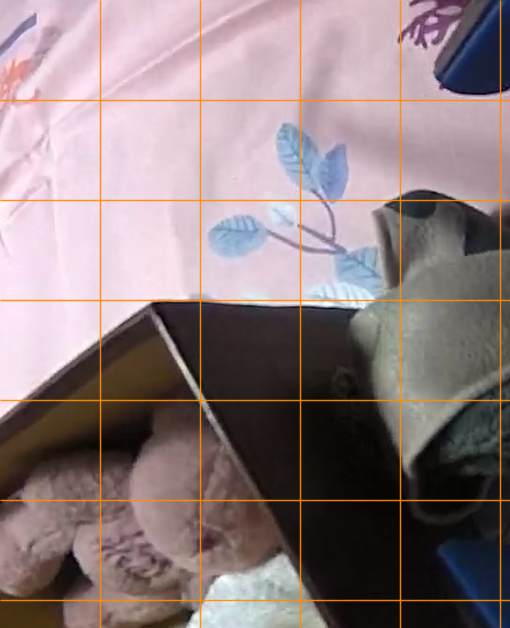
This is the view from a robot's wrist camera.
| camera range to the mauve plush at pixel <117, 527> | 26 cm |
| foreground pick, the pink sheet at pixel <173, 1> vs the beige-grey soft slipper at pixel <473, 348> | the beige-grey soft slipper |
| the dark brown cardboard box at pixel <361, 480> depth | 18 cm |
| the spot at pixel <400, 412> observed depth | 16 cm |
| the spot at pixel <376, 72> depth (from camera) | 26 cm |
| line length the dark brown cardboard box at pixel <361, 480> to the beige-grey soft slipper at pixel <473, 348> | 5 cm |
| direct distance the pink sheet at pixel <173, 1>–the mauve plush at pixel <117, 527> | 25 cm |
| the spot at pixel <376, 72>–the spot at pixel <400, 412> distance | 15 cm |
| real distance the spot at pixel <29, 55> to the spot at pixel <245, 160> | 21 cm |
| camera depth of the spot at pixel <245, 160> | 30 cm |
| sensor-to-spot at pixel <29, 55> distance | 41 cm |
